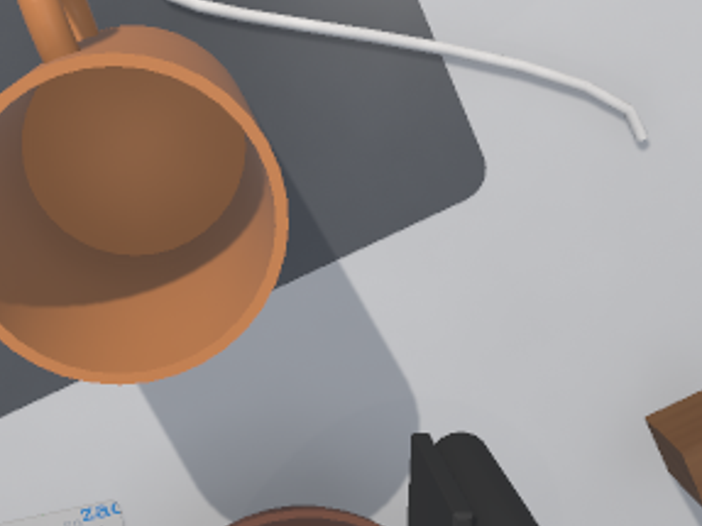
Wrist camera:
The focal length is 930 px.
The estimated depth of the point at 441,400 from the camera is 357 millimetres.
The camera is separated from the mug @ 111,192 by 305 millimetres.
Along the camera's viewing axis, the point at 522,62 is 318 millimetres out.
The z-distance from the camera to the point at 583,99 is 330 millimetres.
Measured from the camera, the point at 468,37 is 316 millimetres away.
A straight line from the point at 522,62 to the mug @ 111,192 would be 144 millimetres long.
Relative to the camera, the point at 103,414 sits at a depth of 334 millimetres.
